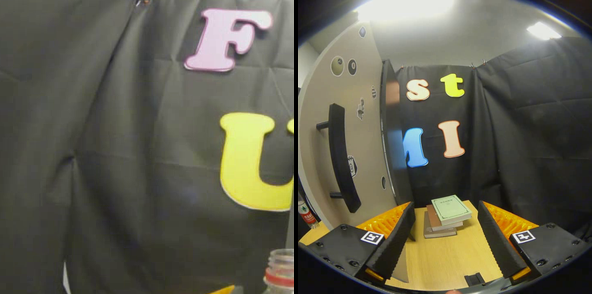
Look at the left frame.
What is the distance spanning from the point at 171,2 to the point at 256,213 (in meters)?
1.09

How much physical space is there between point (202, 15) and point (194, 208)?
865 mm

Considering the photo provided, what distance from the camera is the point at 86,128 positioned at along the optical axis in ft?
3.51

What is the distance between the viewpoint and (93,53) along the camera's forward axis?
1.07 meters

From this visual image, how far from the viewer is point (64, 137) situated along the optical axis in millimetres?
986

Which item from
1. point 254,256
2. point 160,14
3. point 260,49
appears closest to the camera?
point 254,256

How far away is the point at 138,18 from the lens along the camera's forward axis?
116.0 cm

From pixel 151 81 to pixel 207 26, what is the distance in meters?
0.34

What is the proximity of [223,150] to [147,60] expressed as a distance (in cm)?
52.3

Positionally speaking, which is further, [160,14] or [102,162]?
[160,14]

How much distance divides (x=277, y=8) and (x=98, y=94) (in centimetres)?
82.5

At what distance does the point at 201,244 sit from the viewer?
2.561ft

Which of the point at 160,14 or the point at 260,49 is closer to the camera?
the point at 260,49

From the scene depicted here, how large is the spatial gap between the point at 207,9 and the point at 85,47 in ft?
1.77

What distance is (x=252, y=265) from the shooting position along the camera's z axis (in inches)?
27.32

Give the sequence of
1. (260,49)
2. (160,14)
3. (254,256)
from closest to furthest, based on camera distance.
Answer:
(254,256)
(260,49)
(160,14)

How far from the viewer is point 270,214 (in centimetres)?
69.5

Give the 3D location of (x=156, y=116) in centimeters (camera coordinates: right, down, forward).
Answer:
(3.2, -11.7, 95.6)

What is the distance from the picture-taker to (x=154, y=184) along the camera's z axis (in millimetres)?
891

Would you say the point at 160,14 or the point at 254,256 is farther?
the point at 160,14

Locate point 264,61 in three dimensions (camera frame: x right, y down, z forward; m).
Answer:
(0.384, -0.340, 0.849)

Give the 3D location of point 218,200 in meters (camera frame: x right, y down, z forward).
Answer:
(0.203, 0.178, 0.782)

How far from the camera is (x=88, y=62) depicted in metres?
1.06
